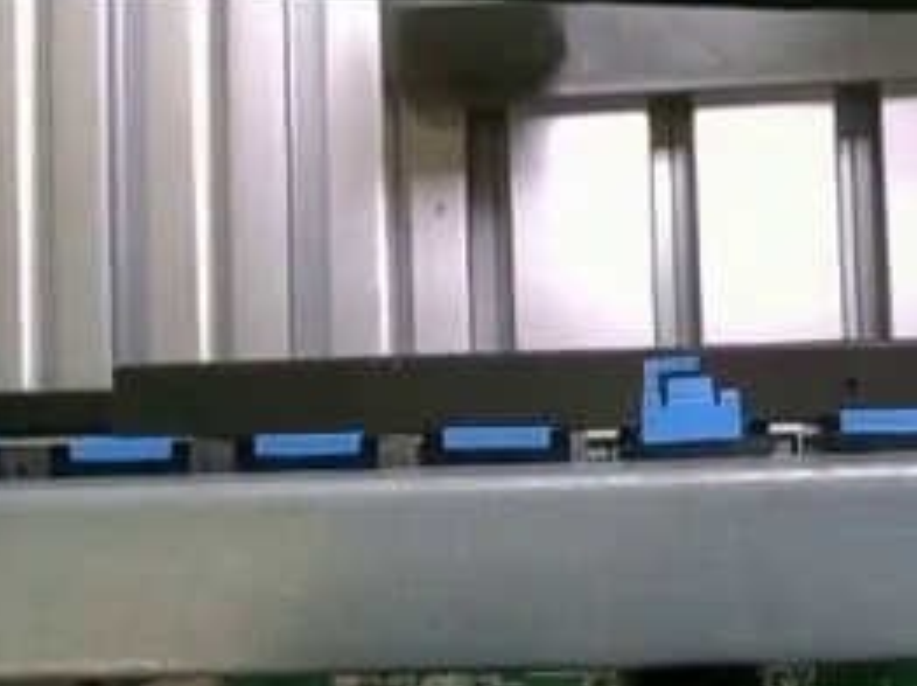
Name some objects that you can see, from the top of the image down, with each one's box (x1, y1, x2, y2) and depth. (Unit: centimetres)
1. blue plastic clip: [637, 357, 746, 448], 15.1 cm
2. blue plastic clip: [441, 424, 556, 455], 14.1 cm
3. blue plastic clip: [252, 430, 364, 462], 14.2 cm
4. blue plastic clip: [66, 438, 175, 469], 14.4 cm

